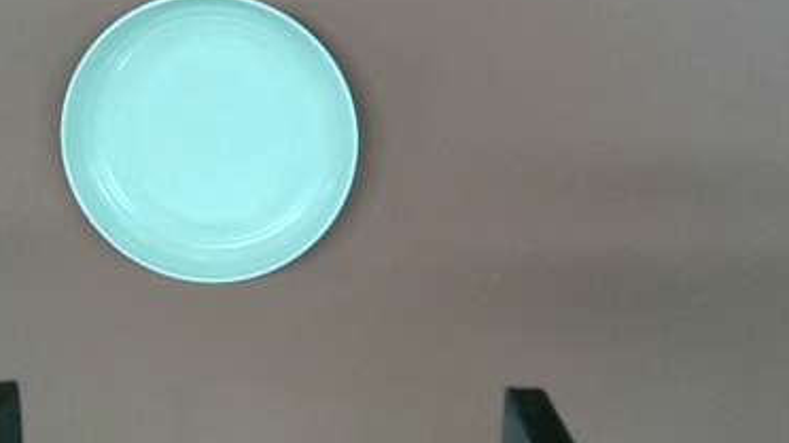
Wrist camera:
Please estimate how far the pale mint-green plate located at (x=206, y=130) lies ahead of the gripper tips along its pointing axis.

Estimated 40.5 centimetres.

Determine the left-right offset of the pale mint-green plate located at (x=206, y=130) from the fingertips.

From here, 6.6 centimetres left.

